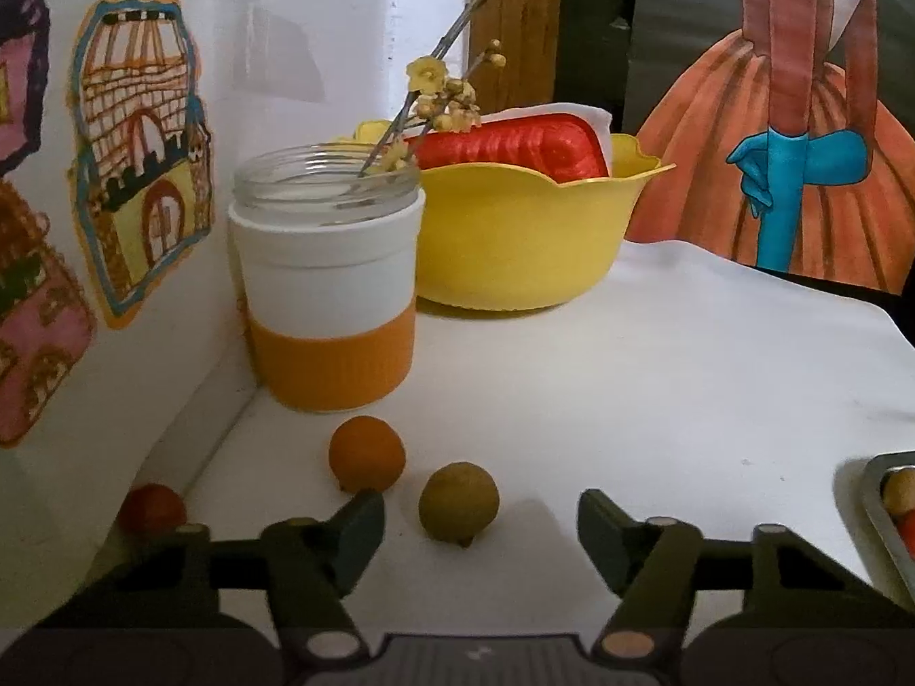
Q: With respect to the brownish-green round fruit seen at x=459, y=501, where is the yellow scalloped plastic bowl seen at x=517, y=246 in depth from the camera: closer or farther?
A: farther
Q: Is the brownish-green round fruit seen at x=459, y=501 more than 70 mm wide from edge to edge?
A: no
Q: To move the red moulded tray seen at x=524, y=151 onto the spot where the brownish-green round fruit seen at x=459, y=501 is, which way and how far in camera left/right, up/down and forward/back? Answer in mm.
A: left 31 mm, down 167 mm, back 96 mm
